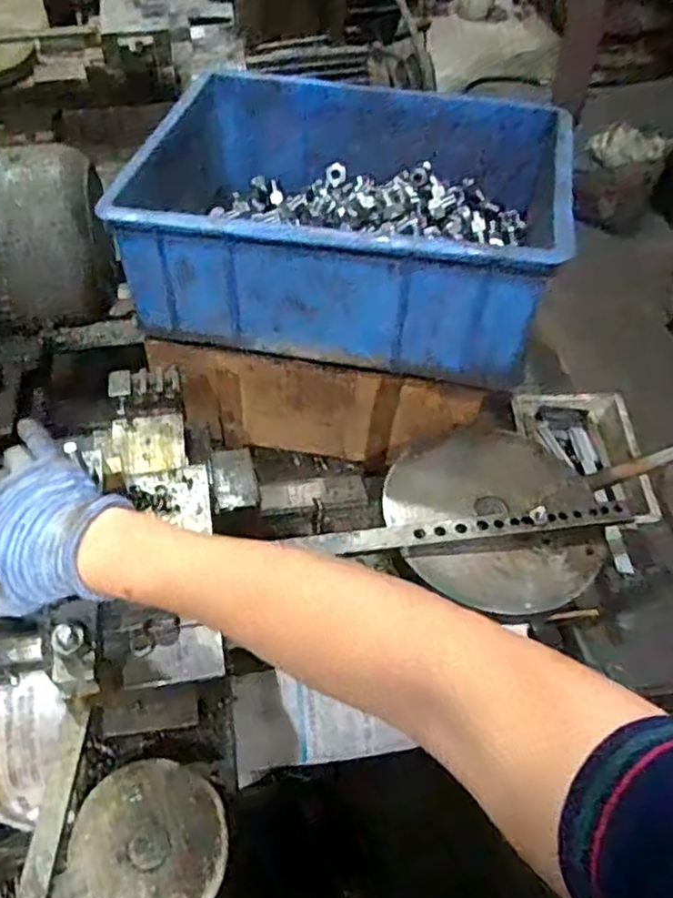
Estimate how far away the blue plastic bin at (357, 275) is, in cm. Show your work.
Endpoints: (109, 187), (574, 254)
Physical size: about 47.8 cm
Apparent size = sqrt((574 - 109)^2 + (254 - 187)^2) = 470 px
Focal length: about 660 px
Distance from the camera = focal length * physical size / apparent size = 660 * 47.8 / 470 = 67.1 cm
